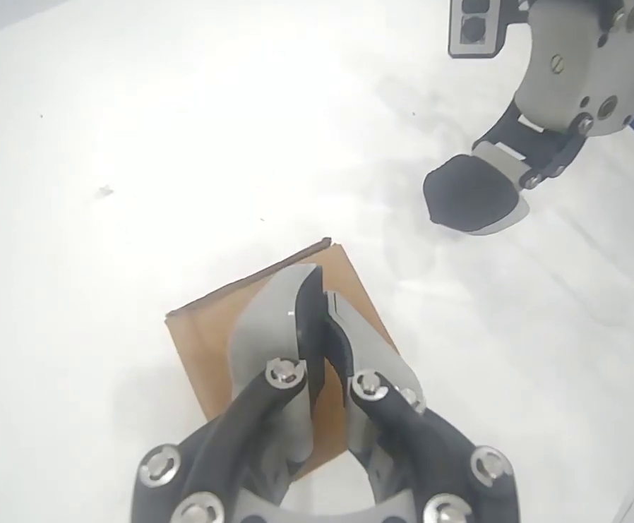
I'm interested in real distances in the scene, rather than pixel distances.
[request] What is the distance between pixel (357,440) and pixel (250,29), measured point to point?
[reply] about 345 mm
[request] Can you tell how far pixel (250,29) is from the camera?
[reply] about 313 mm
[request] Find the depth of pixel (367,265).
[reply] about 246 mm
